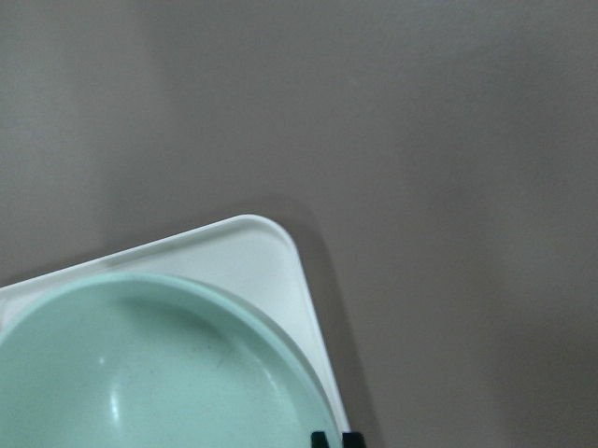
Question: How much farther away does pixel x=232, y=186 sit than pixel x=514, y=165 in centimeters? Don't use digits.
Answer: Six centimetres.

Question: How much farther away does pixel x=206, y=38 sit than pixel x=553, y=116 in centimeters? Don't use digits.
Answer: Six centimetres.

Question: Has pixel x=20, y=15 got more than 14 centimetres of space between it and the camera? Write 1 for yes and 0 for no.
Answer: 1

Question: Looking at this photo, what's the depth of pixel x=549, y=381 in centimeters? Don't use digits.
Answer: Twenty-five centimetres.

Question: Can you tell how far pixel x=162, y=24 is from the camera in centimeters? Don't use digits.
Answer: Thirty centimetres.

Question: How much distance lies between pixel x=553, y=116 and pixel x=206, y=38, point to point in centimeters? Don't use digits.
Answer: Twenty-two centimetres.

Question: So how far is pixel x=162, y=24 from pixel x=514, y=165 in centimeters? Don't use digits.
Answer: Twenty-five centimetres.

